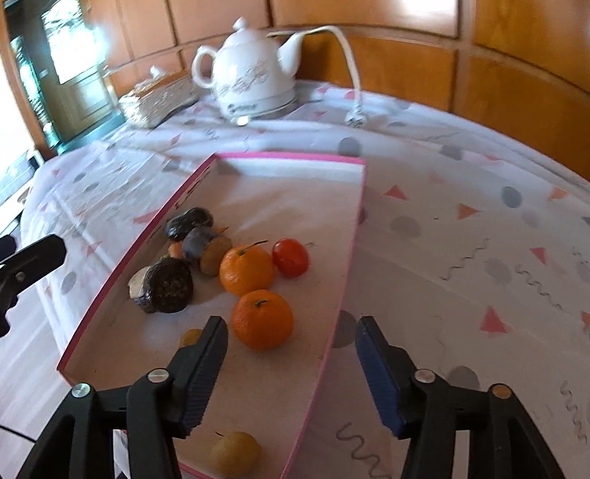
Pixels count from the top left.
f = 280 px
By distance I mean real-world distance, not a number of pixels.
The straight-line distance between the point at x=369, y=282 and the point at x=496, y=296 is 11.9 cm.
The depth of the point at x=326, y=174 is 30.1 cm.
Measured in 3D, the distance from the point at x=325, y=427 to the point at x=277, y=304 is 8.4 cm.
Of the point at x=496, y=296 and the point at x=325, y=427, the one farther from the camera is the point at x=496, y=296.
The camera is separated from the point at x=303, y=52 by 47.2 cm.
As the crow flies, the point at x=303, y=52 to the point at x=326, y=174 is 35.3 cm.
